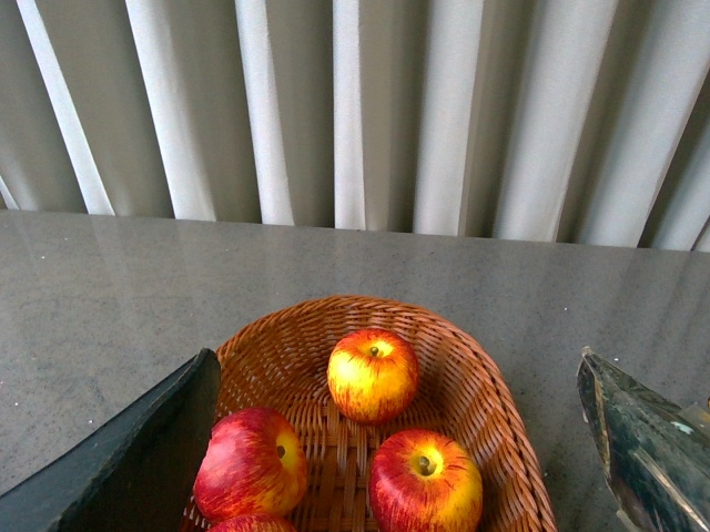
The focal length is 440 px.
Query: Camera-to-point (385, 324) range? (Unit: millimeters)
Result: 419
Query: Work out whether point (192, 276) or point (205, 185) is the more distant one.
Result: point (205, 185)
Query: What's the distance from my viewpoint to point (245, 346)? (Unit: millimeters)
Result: 379
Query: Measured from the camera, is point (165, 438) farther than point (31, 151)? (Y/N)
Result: N.
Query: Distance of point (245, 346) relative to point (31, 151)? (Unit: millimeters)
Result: 601
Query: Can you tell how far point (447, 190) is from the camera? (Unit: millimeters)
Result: 658
